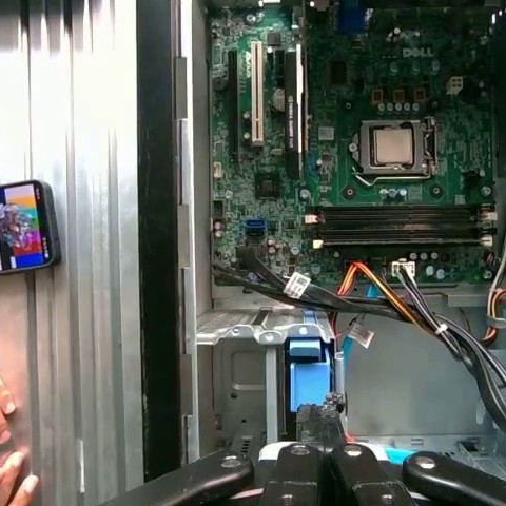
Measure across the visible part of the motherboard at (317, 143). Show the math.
Actual span ≈ 24.4 cm
Edges: (212, 143), (492, 143)
Span in the image = 492 - 212 = 280 px
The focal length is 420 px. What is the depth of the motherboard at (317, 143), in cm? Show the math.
Depth = focal length · actual span / span in the image = 420 · 24.4 / 280 = 36.6 cm
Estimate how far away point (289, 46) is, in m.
0.361
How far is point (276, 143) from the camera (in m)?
0.361
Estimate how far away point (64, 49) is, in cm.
38.2
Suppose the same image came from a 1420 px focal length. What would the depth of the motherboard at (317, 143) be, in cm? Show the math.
Depth = focal length · actual span / span in the image = 1420 · 24.4 / 280 = 123.7 cm
